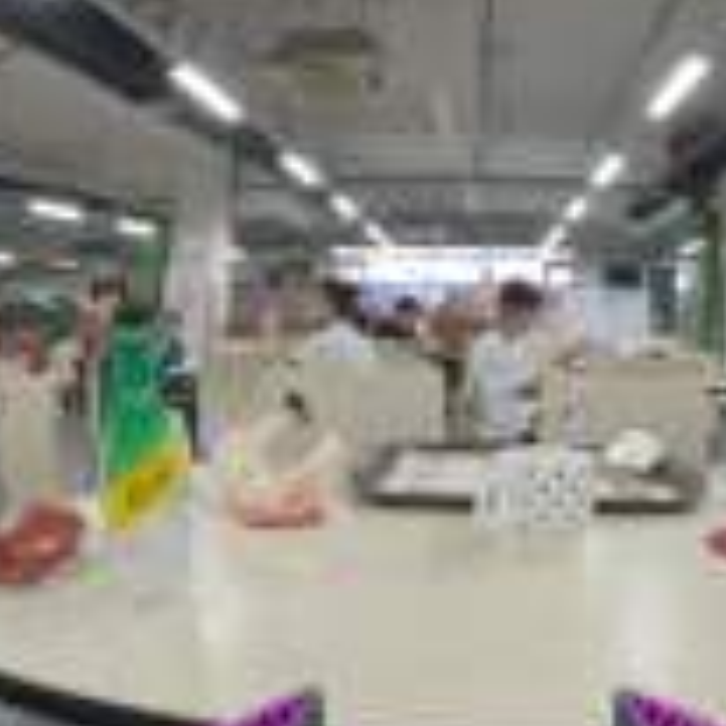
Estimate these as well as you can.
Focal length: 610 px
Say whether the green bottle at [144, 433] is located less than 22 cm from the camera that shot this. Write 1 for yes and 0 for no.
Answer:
0
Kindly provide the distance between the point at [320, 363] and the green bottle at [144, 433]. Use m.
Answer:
2.498
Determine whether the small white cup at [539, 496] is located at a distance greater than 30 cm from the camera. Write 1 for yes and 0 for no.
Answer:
1
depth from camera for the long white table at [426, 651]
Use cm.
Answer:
33.7
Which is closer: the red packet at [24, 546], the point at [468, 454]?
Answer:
red packet at [24, 546]
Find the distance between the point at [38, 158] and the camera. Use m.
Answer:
6.580
